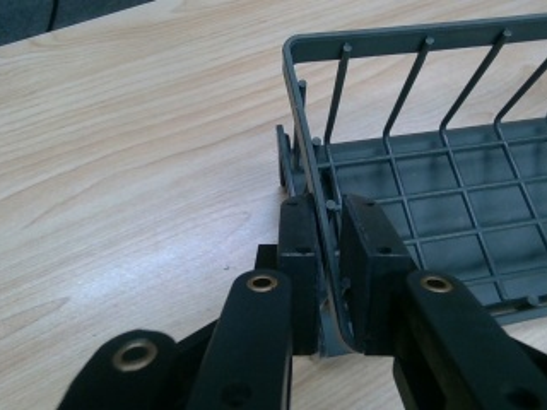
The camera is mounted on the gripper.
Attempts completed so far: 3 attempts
What is the distance between the camera and the rack at pixel (482, 190)? I need it in meters. Just the number.
Answer: 0.188
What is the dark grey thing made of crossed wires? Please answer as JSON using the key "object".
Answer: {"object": "wire basket"}
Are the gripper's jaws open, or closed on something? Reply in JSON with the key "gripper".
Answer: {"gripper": "closed on something"}
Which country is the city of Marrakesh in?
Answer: Marrakesh is in Morocco.
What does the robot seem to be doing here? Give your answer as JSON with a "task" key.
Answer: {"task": "gripping a wire basket by its edge, perhaps to move it"}
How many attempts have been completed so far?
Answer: So far, 3 attempts have been completed.
